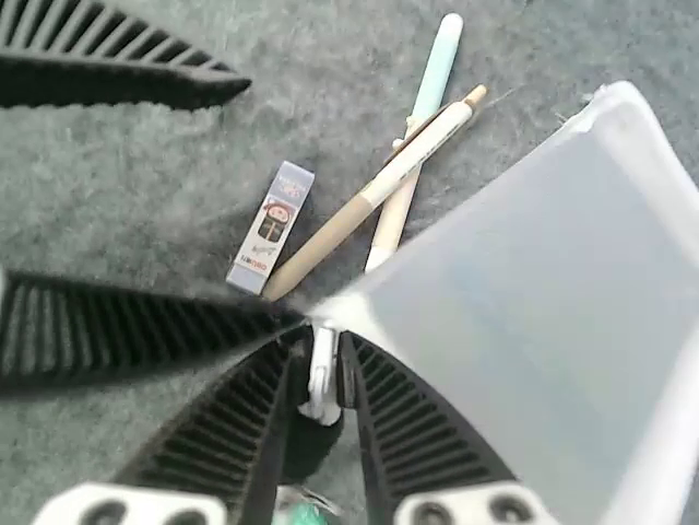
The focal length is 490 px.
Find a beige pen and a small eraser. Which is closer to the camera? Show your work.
Beige pen: pixel (438, 128), depth ≈ 24.1 cm
Small eraser: pixel (258, 254), depth ≈ 21.5 cm
Depths: 21.5 < 24.1
Answer: small eraser
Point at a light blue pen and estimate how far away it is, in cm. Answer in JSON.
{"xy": [394, 212], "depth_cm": 23.6}
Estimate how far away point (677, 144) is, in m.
0.28
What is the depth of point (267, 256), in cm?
21.5
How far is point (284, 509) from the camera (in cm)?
20.4
